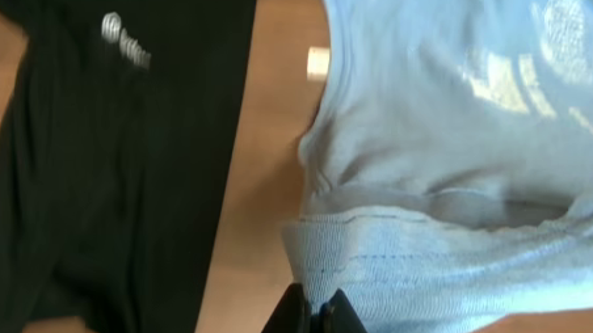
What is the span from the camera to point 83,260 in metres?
0.444

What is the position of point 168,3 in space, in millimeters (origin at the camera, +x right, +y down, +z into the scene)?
(-129, -166, 434)

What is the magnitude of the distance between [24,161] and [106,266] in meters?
0.137

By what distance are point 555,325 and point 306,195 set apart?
0.955 feet

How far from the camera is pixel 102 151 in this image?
440mm

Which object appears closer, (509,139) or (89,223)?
(509,139)

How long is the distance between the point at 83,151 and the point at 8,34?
0.148m

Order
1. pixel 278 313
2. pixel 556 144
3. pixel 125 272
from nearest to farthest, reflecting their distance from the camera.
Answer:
pixel 278 313
pixel 556 144
pixel 125 272

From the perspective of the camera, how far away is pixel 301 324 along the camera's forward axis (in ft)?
0.245

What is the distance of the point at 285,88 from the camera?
0.441 metres

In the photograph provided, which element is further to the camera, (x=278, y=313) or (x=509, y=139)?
(x=509, y=139)

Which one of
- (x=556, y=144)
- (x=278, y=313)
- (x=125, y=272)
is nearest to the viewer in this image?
(x=278, y=313)

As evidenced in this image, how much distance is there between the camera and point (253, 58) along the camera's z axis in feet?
1.451

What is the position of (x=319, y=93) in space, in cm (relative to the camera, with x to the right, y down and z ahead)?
(2.4, -7.5, 43.8)

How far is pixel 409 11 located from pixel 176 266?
35.3 cm

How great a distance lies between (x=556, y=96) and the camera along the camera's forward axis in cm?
40.9

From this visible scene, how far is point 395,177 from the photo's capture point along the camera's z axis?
40.0 cm

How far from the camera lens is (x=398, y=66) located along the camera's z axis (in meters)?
0.424

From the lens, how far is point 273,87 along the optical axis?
0.442m

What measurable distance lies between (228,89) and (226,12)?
0.260 ft

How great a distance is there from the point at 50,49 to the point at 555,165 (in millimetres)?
517

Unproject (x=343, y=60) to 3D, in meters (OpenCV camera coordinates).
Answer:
(0.048, -0.108, 0.429)
